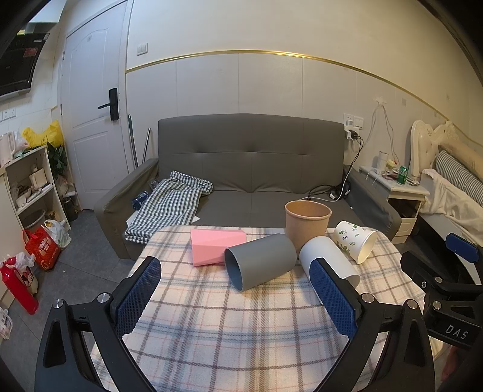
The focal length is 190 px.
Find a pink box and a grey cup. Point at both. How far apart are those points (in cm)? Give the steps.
Pink box: pixel (208, 244), depth ≈ 29.5 cm
Grey cup: pixel (252, 263), depth ≈ 24.8 cm
Gap in the image plane ≈ 6.9 cm
Depth gap = 29.5 - 24.8 = 4.7 cm
Total distance = sqrt(gap in the image plane^2 + depth gap^2) = sqrt(6.9^2 + 4.7^2) = 8.3 cm
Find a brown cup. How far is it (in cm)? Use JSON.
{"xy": [309, 219], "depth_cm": 28.8}
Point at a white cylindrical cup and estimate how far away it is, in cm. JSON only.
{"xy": [354, 240], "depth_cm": 29.6}
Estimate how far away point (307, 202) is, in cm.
36.0
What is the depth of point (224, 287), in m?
0.279
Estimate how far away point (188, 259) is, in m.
0.333
